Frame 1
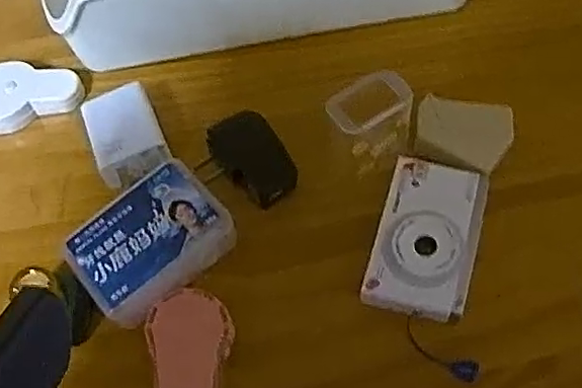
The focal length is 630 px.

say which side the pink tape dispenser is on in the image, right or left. left
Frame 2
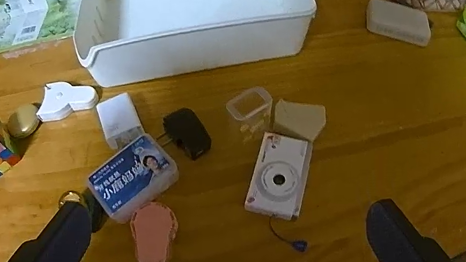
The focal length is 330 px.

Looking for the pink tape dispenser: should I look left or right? left
